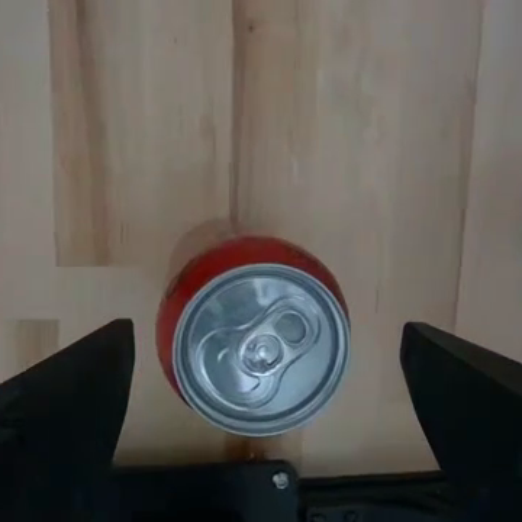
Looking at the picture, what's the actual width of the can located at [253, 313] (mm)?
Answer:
60 mm
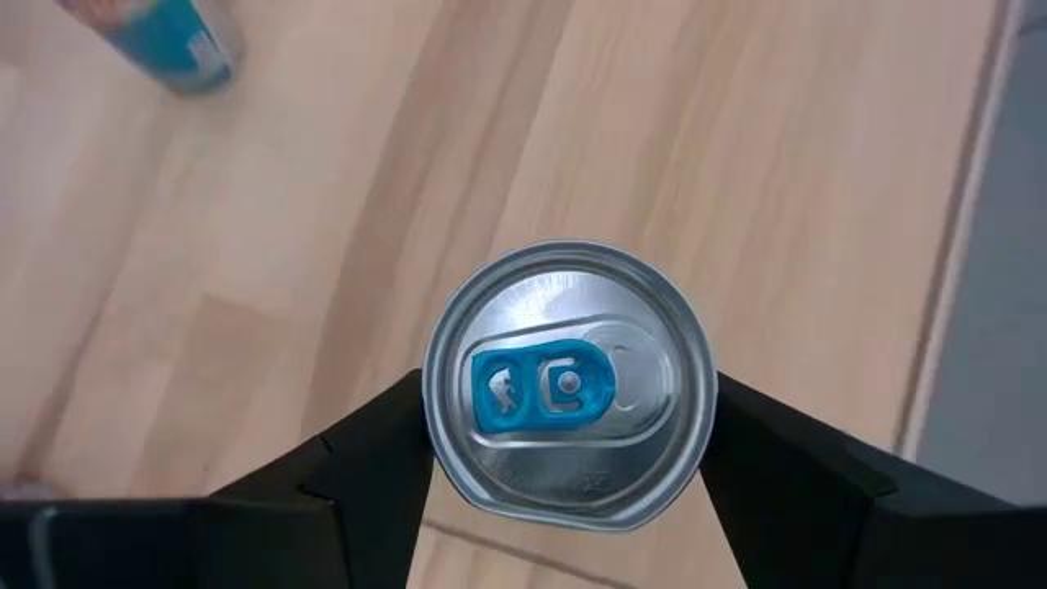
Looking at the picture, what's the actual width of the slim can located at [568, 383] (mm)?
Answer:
52 mm
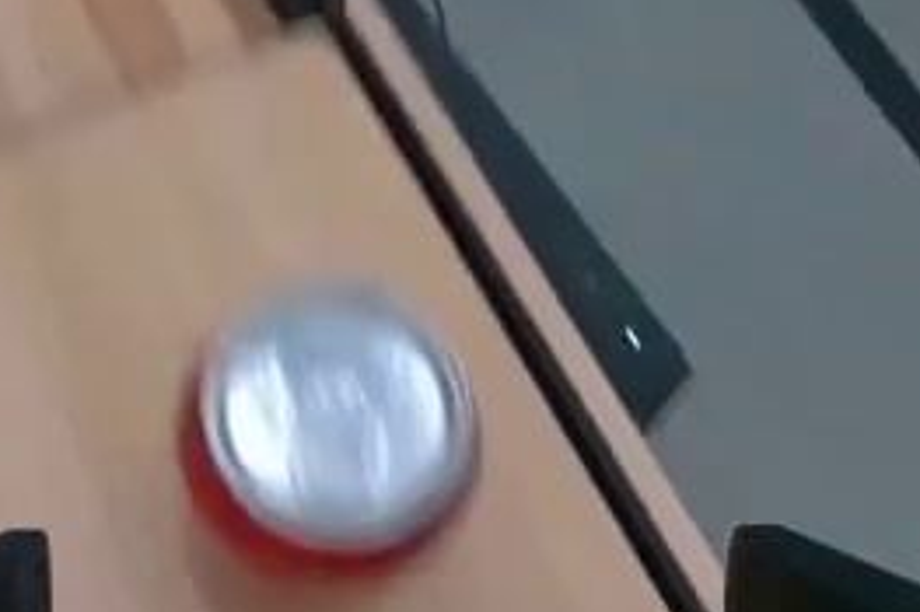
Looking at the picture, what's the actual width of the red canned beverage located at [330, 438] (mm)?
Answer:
60 mm
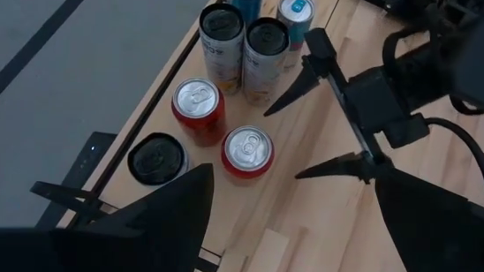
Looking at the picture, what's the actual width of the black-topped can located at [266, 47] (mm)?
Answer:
49 mm
